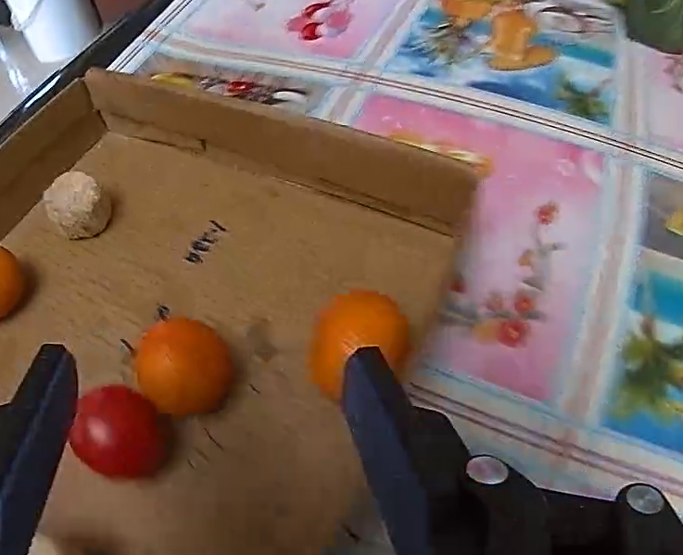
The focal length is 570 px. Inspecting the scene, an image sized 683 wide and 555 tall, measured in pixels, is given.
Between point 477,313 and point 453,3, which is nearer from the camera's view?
point 477,313

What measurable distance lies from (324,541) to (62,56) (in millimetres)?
1945

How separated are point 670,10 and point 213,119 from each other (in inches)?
11.20

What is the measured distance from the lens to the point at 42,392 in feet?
0.29

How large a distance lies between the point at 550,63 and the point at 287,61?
15.1 cm

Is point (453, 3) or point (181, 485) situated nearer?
point (181, 485)

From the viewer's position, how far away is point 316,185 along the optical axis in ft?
0.79

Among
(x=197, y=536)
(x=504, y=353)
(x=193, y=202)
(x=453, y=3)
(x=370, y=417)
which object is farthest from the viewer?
(x=453, y=3)

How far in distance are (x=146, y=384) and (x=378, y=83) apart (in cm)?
19.5

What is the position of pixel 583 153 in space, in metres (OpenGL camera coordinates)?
(0.117, 0.054, -0.248)

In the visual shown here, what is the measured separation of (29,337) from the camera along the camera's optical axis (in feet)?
0.67

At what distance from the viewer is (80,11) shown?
62.24 inches

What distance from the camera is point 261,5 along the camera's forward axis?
34.6 cm

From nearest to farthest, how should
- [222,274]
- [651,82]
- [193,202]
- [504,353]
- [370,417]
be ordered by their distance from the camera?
[370,417] → [504,353] → [222,274] → [193,202] → [651,82]

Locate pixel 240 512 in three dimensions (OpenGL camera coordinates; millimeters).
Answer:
(-28, -75, -168)

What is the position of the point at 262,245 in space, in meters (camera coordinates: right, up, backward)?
(-0.032, 0.013, -0.227)

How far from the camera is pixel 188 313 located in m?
0.21

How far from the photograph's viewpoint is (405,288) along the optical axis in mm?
213

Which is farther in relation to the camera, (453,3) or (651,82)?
(453,3)

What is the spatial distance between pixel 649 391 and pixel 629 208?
0.08m

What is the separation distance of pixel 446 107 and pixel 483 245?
0.273 ft

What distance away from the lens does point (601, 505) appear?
0.08 meters

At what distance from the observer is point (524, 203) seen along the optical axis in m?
0.23
